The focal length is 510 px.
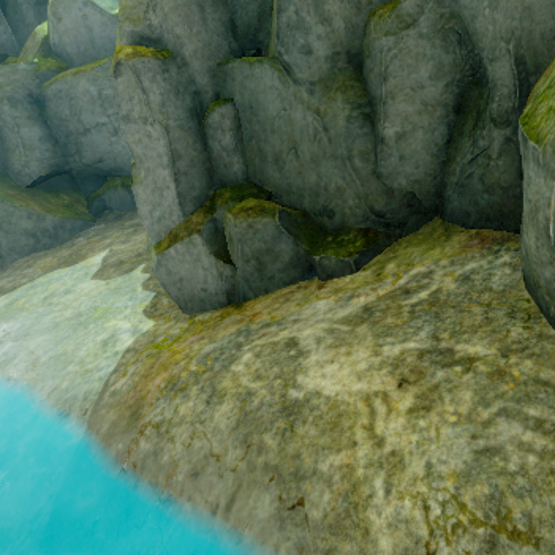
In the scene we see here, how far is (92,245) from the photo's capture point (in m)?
20.9

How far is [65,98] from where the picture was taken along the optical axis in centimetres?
2369

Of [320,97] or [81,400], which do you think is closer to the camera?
[320,97]

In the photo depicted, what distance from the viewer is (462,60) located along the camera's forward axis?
743 cm

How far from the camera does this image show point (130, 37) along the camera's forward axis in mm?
10158

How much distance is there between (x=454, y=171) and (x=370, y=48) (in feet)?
7.24

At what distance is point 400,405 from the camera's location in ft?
17.5

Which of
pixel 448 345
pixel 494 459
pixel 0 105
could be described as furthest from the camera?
pixel 0 105

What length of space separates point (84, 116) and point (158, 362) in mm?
17775

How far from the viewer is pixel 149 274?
1515cm

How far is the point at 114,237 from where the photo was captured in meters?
21.0

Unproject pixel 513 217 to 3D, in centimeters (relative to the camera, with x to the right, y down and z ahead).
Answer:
(346, -83, 734)

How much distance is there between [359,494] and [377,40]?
6.33m

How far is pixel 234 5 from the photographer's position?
10.2 meters

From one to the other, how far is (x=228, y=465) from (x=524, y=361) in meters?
3.75

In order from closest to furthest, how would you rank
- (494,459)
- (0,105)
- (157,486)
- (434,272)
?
(494,459) → (157,486) → (434,272) → (0,105)

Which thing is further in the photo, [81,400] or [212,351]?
[81,400]

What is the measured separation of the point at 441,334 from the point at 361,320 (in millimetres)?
1346

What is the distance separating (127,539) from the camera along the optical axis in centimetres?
674

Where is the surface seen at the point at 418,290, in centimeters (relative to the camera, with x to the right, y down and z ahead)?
(208, 23, 730)

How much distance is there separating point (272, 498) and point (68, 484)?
435cm

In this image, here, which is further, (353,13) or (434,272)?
(353,13)

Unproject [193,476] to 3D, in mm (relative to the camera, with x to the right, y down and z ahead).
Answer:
(-1099, 2668, 6487)
